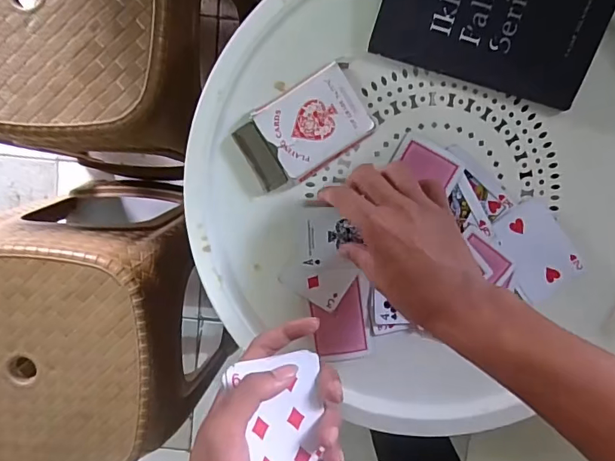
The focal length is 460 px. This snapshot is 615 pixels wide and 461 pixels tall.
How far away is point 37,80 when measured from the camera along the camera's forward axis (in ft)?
1.530

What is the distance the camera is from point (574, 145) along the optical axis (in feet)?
1.396

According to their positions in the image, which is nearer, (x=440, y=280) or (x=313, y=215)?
(x=440, y=280)

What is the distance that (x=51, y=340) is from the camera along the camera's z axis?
1.646 ft

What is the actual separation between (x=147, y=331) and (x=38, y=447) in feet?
0.598

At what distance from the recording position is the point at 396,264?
338 millimetres

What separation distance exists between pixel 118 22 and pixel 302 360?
1.218ft

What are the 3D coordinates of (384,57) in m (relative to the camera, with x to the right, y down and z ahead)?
(0.068, -0.154, 0.412)

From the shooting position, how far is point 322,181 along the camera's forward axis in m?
0.434

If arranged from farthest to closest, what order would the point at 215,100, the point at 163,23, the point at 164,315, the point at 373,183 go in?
the point at 164,315 > the point at 163,23 > the point at 215,100 > the point at 373,183

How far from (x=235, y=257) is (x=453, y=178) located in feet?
0.709

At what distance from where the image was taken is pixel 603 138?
0.424m

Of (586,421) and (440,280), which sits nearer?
(586,421)

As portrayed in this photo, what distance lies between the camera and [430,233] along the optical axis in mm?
347

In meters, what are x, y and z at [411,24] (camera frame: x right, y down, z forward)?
(0.089, -0.178, 0.400)

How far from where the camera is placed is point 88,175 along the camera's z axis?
0.959 m

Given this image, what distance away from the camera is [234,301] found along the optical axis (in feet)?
1.433

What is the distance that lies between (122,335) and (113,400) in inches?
3.08

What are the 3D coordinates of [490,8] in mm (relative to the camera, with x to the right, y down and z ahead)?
(156, -189, 395)

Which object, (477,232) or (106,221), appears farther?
(106,221)

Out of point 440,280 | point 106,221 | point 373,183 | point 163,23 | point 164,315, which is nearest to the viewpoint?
point 440,280

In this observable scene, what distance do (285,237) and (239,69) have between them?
15.7 cm

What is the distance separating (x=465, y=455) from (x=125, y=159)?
94.4 cm
